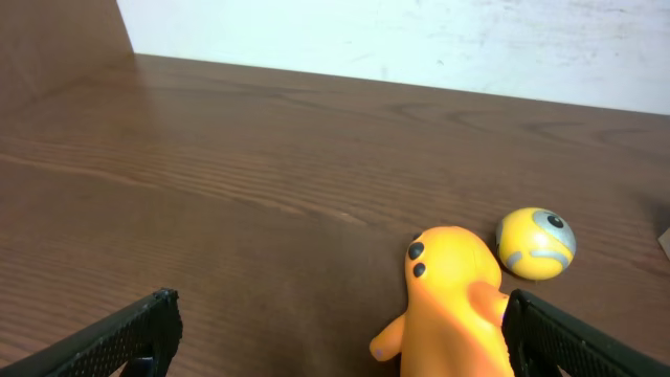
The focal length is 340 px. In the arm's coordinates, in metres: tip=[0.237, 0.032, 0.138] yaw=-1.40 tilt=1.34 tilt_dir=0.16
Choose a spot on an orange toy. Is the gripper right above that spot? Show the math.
Orange toy: at (445, 334)
Where the gripper would land: below the image
Error right in the image ~ 0.064 m
Error up in the image ~ 0.043 m
Image right, in the arm's axes = (cos(yaw), sin(yaw)) = (cos(-1.40), sin(-1.40)) = (0.170, -0.985)
Image up, in the arm's axes = (-sin(yaw), cos(yaw)) = (0.985, 0.170)
Move = error right * image right + error up * image up = 0.064 * (0.170, -0.985) + 0.043 * (0.985, 0.170) = (0.053, -0.056) m
Target = tip + move = (0.237, 0.032) + (0.053, -0.056) = (0.290, -0.024) m
Distance to move = sqrt(0.053**2 + (-0.056)**2) = 0.077 m
Lined up (within 0.02 m)? 0.077 >= 0.02, so no
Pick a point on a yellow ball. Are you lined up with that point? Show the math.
Yellow ball: at (534, 234)
Where the gripper would land: below the image
Error right in the image ~ 0.152 m
Error up in the image ~ 0.124 m
Image right, in the arm's axes = (cos(yaw), sin(yaw)) = (cos(-1.40), sin(-1.40)) = (0.170, -0.985)
Image up, in the arm's axes = (-sin(yaw), cos(yaw)) = (0.985, 0.170)
Move = error right * image right + error up * image up = 0.152 * (0.170, -0.985) + 0.124 * (0.985, 0.170) = (0.148, -0.129) m
Target = tip + move = (0.237, 0.032) + (0.148, -0.129) = (0.385, -0.097) m
Distance to move = sqrt(0.148**2 + (-0.129)**2) = 0.196 m
Lined up (within 0.02 m)? 0.196 >= 0.02, so no
